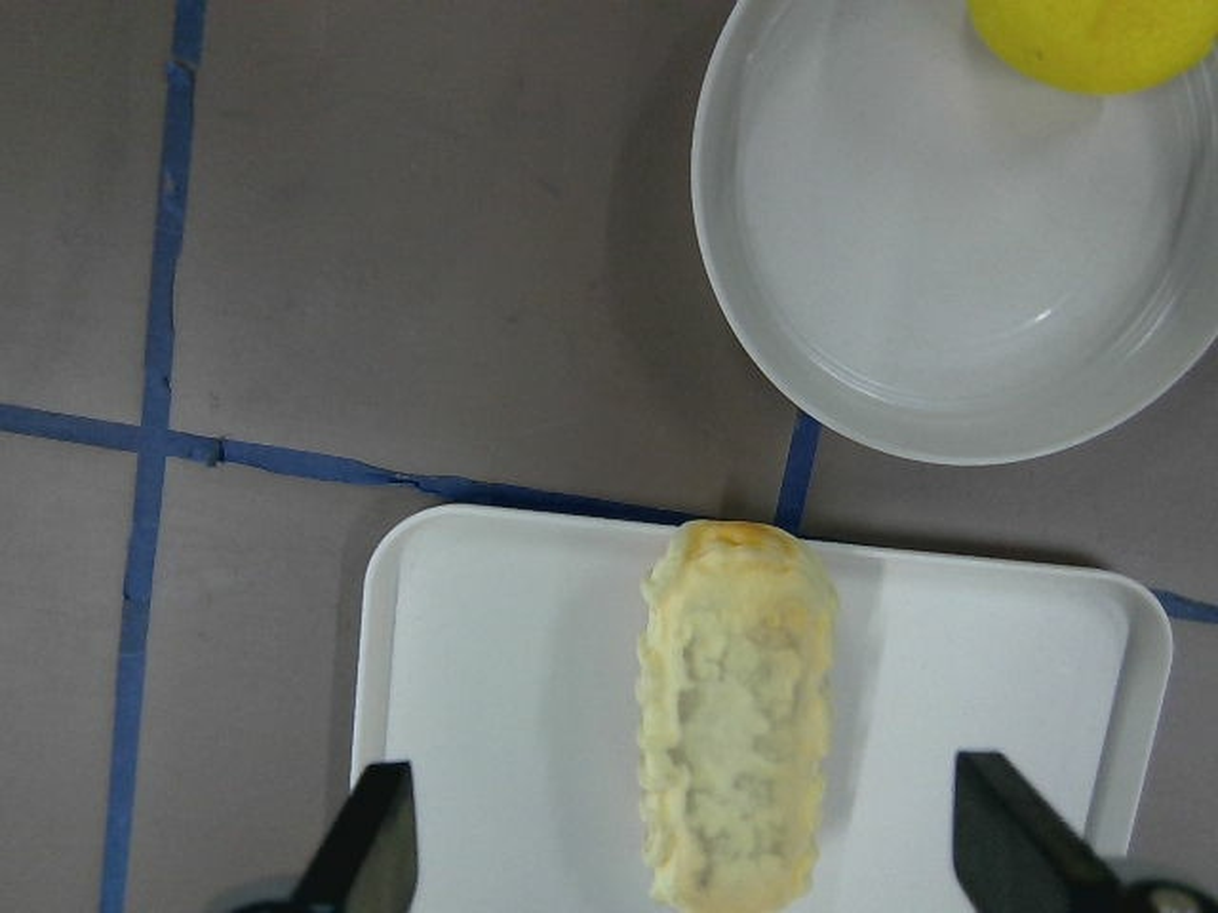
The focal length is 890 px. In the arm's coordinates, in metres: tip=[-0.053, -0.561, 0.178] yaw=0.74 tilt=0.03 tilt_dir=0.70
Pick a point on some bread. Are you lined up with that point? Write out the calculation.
Bread: at (743, 600)
Going straight down, the gripper lands at: (633, 557)
Offset right in the image: about 0.034 m
Offset up in the image: about -0.006 m
Image right, in the arm's axes = (cos(yaw), sin(yaw)) = (cos(0.74), sin(0.74)) = (0.738, 0.674)
Image up, in the arm's axes = (-sin(yaw), cos(yaw)) = (-0.674, 0.738)
Move = offset right * image right + offset up * image up = 0.034 * (0.738, 0.674) + (-0.006) * (-0.674, 0.738) = (0.029, 0.018) m
Goal = tip + move = (-0.053, -0.561) + (0.029, 0.018) = (-0.024, -0.543) m
Length of the move = sqrt(0.029^2 + 0.018^2) = 0.034 m
Lined up (within 0.02 m)? 0.034 >= 0.02, so no
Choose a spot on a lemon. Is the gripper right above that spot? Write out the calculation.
Lemon: at (1080, 46)
Going straight down, the gripper lands at: (633, 557)
Offset right in the image: about 0.135 m
Offset up in the image: about 0.166 m
Image right, in the arm's axes = (cos(yaw), sin(yaw)) = (cos(0.74), sin(0.74)) = (0.738, 0.674)
Image up, in the arm's axes = (-sin(yaw), cos(yaw)) = (-0.674, 0.738)
Move = offset right * image right + offset up * image up = 0.135 * (0.738, 0.674) + 0.166 * (-0.674, 0.738) = (-0.012, 0.213) m
Goal = tip + move = (-0.053, -0.561) + (-0.012, 0.213) = (-0.065, -0.348) m
Length of the move = sqrt((-0.012)^2 + 0.213^2) = 0.213 m
Lined up (within 0.02 m)? 0.213 >= 0.02, so no
